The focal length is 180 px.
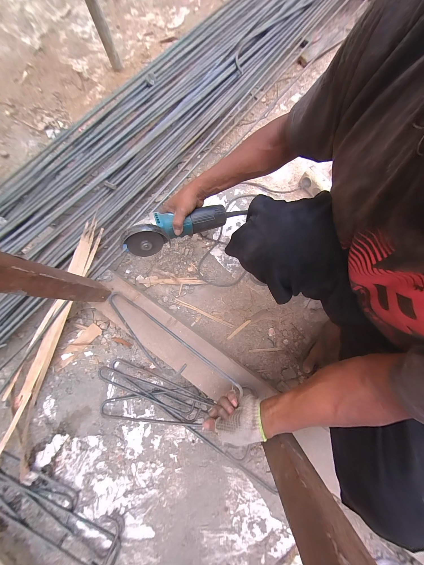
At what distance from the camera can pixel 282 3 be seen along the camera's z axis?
0.706m

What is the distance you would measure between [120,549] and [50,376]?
0.493m

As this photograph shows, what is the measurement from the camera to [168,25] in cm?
80.8

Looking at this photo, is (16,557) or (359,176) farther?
(16,557)

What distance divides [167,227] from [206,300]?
280mm

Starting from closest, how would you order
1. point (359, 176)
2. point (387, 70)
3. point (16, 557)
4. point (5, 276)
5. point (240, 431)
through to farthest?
point (387, 70), point (359, 176), point (5, 276), point (240, 431), point (16, 557)

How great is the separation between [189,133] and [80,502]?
3.859ft

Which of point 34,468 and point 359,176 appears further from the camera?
point 34,468

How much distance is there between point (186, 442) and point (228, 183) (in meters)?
0.721

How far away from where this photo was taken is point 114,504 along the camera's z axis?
0.501m

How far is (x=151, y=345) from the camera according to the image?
0.530 meters

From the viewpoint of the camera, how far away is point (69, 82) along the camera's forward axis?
0.774 m

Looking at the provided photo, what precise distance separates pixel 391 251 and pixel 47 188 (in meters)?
0.889

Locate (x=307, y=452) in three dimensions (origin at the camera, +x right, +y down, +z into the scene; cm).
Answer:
(25.1, 44.7, 47.9)

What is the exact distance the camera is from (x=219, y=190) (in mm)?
449

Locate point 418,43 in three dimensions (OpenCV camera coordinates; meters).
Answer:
(0.163, -0.188, 0.144)

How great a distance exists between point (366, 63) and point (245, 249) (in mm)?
214

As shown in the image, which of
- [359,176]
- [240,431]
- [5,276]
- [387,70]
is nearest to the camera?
[387,70]

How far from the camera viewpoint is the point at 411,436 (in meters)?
0.253

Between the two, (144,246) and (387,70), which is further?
(144,246)

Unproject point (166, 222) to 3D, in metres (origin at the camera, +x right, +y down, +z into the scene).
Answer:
(-0.108, -0.144, 0.437)

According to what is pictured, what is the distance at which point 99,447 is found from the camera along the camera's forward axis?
530mm

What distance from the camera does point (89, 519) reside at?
1.613ft
